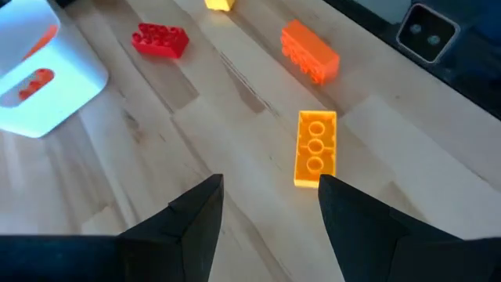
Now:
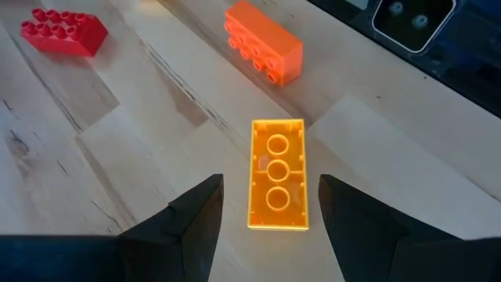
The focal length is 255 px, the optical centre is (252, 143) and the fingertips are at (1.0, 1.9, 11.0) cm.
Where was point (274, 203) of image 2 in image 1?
[312, 167]
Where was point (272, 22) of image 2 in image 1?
[317, 38]
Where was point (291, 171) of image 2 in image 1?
[325, 147]
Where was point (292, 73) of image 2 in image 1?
[330, 76]
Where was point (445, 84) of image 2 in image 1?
[454, 88]
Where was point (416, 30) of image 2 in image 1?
[431, 46]
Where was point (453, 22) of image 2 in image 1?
[460, 41]
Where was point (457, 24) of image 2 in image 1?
[464, 43]
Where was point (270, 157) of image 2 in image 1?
[310, 137]
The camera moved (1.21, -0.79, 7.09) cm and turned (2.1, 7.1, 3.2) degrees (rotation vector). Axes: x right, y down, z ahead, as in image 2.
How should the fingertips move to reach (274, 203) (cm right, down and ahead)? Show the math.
Match in image 1: (312, 167)
Lens distortion: small
Without the rotation = (312, 167) rotated by (-2.1, -7.1, -3.2) degrees = (281, 173)
Parallax in y = 173 - 203 = -30 px
Pixels from centre = 173 - 143 = 30 px
Depth = (focal length · move down - pixels from centre · move ahead) / parallax = (255 · (-0.79) - 30 · 7.09) / (-30) = (-201.45 - 212.7) / (-30) = -414.15 / (-30) = 13.8 cm
Right of the camera = (x - centre x) · depth / focal length = (274 - 252) · 13.8 / 255 = 1.2 cm
Down from the camera = (y - centre y) · depth / focal length = (203 - 143) · 13.8 / 255 = 3.2 cm
From the fingertips = (right, down, depth) - fingertips = (1.2, 3.2, 13.8) - (1.0, 1.9, 11.0) = (0.2, 1.3, 2.8) cm
If I closed now, would that point be between the fingertips? no
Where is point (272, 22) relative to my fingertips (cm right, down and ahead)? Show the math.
Match in image 1: (317, 38)
Lens distortion: small
Without the rotation = (317, 38) rotated by (-2.1, -7.1, -3.2) degrees = (278, 48)
Parallax in y = 48 - 22 = 26 px
Pixels from centre = 48 - 143 = -95 px
Depth = (focal length · move down - pixels from centre · move ahead) / parallax = (255 · (-0.79) - (-95) · 7.09) / 26 = (-201.45 - (-673.55)) / 26 = 472.1 / 26 = 18.2 cm
Right of the camera = (x - centre x) · depth / focal length = (272 - 252) · 18.2 / 255 = 1.4 cm
Down from the camera = (y - centre y) · depth / focal length = (22 - 143) · 18.2 / 255 = -8.6 cm
From the fingertips = (right, down, depth) - fingertips = (1.4, -8.6, 18.2) - (1.0, 1.9, 11.0) = (0.4, -10.5, 7.2) cm
If I closed now, would that point be between the fingertips? no
